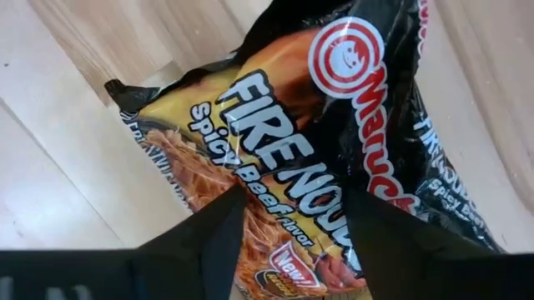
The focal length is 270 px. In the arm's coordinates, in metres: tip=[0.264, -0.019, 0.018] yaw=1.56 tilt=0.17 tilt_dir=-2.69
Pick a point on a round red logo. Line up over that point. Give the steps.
Round red logo: at (345, 55)
Spot straight below the gripper: (298, 196)
Offset right in the image ≈ 0.012 m
Offset up in the image ≈ 0.051 m
Image right, in the arm's axes = (cos(yaw), sin(yaw)) = (cos(1.56), sin(1.56)) = (0.011, 1.000)
Image up, in the arm's axes = (-sin(yaw), cos(yaw)) = (-1.000, 0.011)
Move = offset right × image right + offset up × image up = 0.012 × (0.011, 1.000) + 0.051 × (-1.000, 0.011) = (-0.051, 0.013) m
Target = tip + move = (0.264, -0.019) + (-0.051, 0.013) = (0.213, -0.006) m
Distance to move = √((-0.051)² + 0.013²) = 0.053 m
Lined up before moving (within 0.02 m)? 0.053 ≥ 0.02, so no
